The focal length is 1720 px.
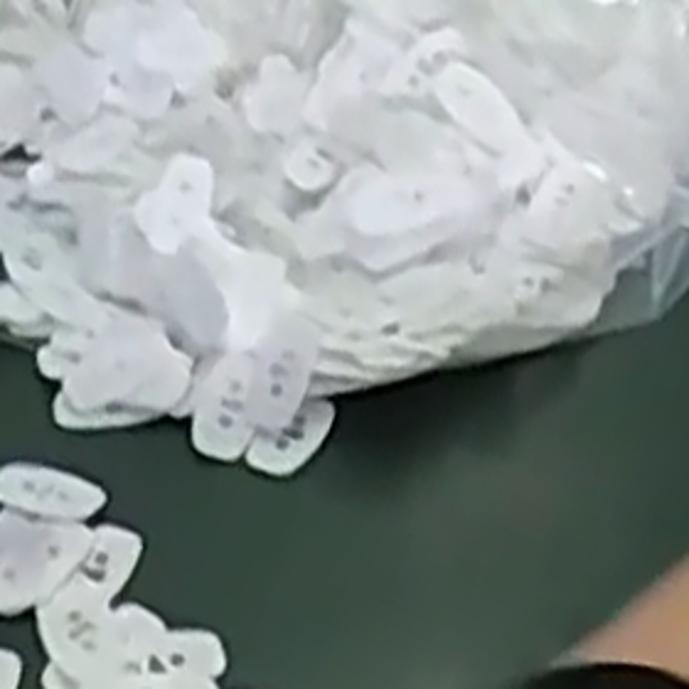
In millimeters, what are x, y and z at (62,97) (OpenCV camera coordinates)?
(-91, -80, 551)

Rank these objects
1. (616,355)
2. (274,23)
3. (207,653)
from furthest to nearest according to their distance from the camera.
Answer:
1. (274,23)
2. (616,355)
3. (207,653)

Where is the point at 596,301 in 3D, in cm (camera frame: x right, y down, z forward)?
(7.0, -1.2, 48.3)

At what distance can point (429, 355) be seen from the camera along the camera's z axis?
447 millimetres

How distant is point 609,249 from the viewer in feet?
1.60

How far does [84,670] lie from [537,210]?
0.19 m

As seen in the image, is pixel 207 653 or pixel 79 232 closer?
pixel 207 653

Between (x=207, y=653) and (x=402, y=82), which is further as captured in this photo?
(x=402, y=82)

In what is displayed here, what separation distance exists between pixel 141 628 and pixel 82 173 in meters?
0.18

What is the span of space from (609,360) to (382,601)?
0.09m

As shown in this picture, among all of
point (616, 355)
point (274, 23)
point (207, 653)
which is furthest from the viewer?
point (274, 23)

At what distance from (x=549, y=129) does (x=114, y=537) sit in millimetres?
178

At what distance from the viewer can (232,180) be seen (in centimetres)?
50.9

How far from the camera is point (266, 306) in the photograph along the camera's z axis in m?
0.47

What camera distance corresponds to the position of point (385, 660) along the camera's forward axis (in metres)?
0.45

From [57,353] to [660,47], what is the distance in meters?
0.20

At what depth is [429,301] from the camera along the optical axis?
46.9 centimetres

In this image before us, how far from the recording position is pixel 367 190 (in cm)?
47.7

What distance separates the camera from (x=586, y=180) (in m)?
0.49

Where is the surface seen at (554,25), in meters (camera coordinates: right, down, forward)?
(0.064, -0.096, 0.520)

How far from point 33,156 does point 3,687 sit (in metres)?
0.22

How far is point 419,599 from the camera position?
45.3 cm
